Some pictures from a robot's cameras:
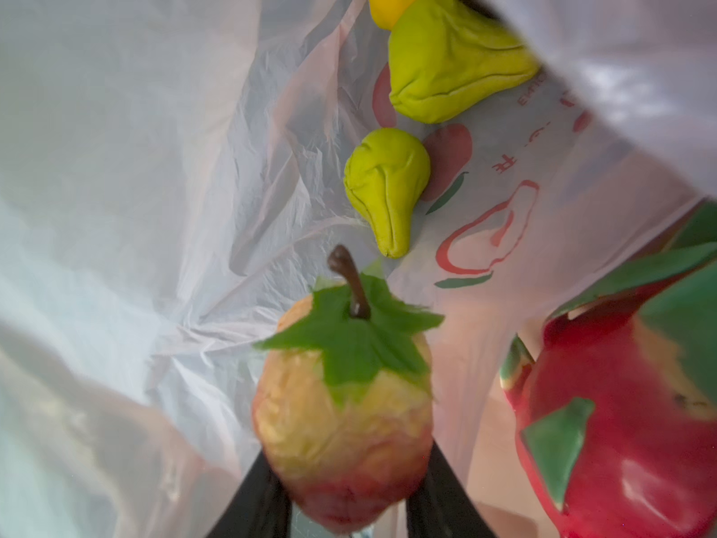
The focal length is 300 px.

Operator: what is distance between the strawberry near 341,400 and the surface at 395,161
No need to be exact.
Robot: 18 centimeters
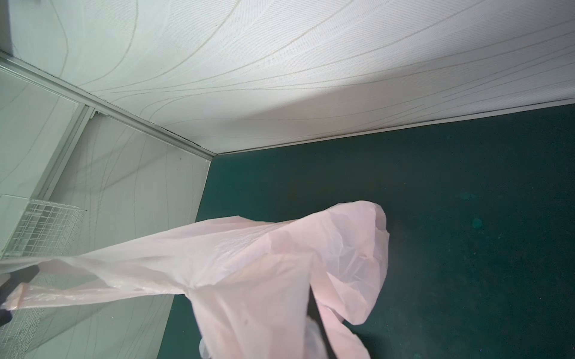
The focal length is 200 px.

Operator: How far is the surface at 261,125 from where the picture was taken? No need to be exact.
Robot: 57 centimeters
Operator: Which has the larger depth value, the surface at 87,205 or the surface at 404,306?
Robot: the surface at 87,205
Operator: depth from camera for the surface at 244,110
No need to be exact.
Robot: 52 centimeters
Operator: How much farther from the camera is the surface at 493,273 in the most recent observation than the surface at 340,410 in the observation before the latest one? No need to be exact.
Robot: 23 centimeters
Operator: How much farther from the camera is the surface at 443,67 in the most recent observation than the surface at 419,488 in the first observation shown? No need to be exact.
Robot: 22 centimeters
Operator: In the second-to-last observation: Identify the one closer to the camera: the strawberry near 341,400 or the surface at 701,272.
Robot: the strawberry near 341,400
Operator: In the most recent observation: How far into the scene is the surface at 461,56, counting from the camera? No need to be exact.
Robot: 28 centimeters
